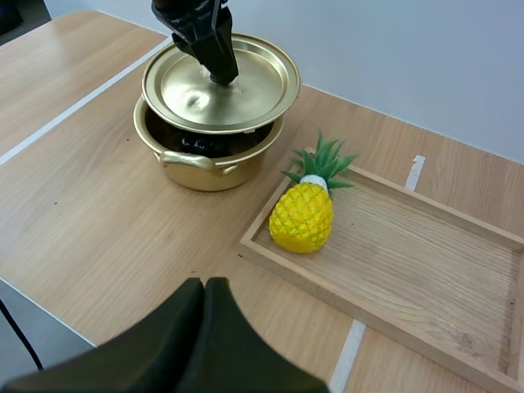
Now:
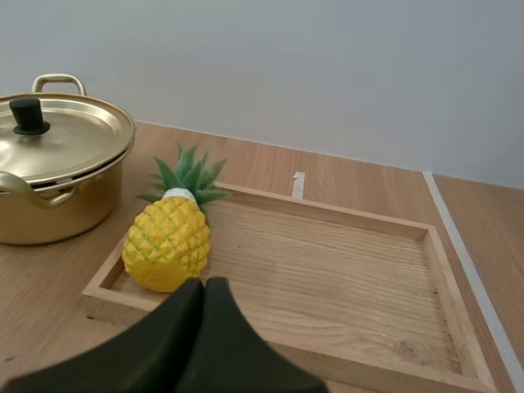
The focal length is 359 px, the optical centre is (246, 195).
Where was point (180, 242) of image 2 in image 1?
[313, 227]
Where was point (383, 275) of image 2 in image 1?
[468, 276]
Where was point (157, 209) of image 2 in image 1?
[299, 196]
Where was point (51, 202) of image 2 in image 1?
[224, 172]
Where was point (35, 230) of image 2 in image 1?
[206, 183]
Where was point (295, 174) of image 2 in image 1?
[416, 158]
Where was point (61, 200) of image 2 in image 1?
[229, 170]
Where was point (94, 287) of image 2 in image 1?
[247, 239]
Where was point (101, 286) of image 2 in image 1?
[251, 239]
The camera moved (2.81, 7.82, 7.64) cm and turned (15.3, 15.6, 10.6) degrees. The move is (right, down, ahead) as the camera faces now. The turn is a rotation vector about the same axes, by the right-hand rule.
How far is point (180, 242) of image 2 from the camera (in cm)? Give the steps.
In image 1: (313, 227)
Lens distortion: small
Without the rotation = (313, 227) rotated by (-15.3, -15.6, -10.6) degrees = (230, 323)
Disparity in y = 323 − 242 = 81 px
Pixels from centre = 323 − 195 = 128 px
Depth = (focal length × move down − pixels from centre × move ahead) ÷ disparity = (359 × 7.82 − 128 × 7.64) ÷ 81 = (2807.38 − 977.92) ÷ 81 = 1829.46 ÷ 81 = 22.6 cm
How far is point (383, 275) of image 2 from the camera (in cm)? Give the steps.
In image 1: (468, 276)
Lens distortion: small
Without the rotation = (468, 276) rotated by (-15.3, -15.6, -10.6) degrees = (380, 334)
Disparity in y = 334 − 275 = 59 px
Pixels from centre = 334 − 195 = 139 px
Depth = (focal length × move down − pixels from centre × move ahead) ÷ disparity = (359 × 7.82 − 139 × 7.64) ÷ 59 = (2807.38 − 1061.96) ÷ 59 = 1745.42 ÷ 59 = 29.6 cm
